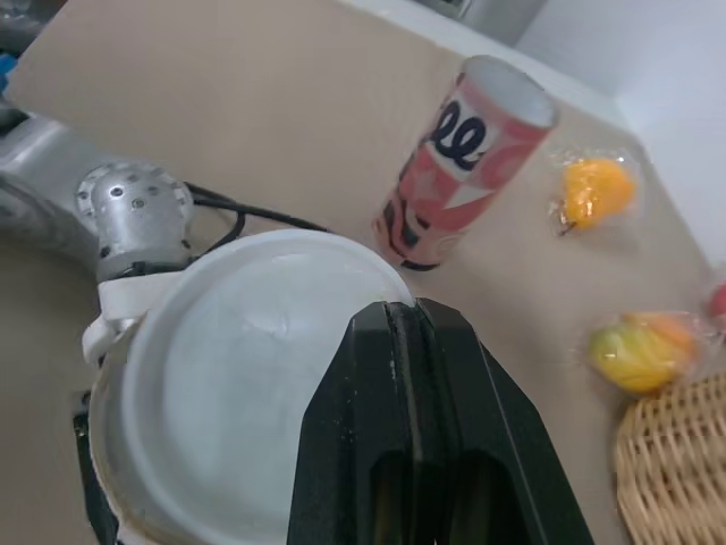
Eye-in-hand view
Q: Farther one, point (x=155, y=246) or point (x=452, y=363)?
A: Point (x=155, y=246)
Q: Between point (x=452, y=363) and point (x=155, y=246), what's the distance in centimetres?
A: Approximately 19.8 cm
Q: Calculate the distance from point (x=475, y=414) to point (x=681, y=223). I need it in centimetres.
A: Approximately 71.4 cm
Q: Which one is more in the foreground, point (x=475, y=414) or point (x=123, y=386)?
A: Point (x=475, y=414)
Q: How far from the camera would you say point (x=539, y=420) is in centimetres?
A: Approximately 6.4 cm
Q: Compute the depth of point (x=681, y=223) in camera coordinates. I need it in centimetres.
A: Approximately 62.4 cm
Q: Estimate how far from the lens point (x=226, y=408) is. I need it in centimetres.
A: Approximately 10.0 cm
